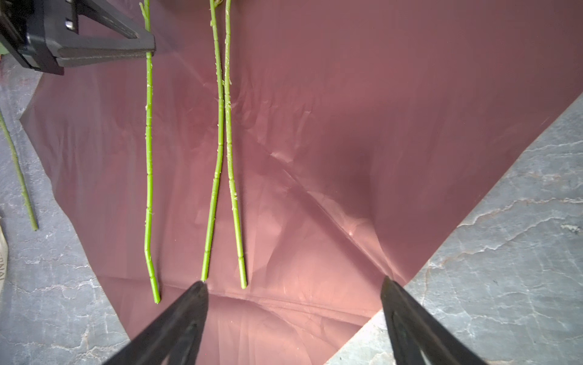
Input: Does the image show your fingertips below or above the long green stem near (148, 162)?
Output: below
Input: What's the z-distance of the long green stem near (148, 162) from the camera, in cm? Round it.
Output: roughly 25 cm
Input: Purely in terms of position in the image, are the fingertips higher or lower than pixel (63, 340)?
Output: higher
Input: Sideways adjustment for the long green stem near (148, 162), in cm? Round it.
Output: 18 cm to the left
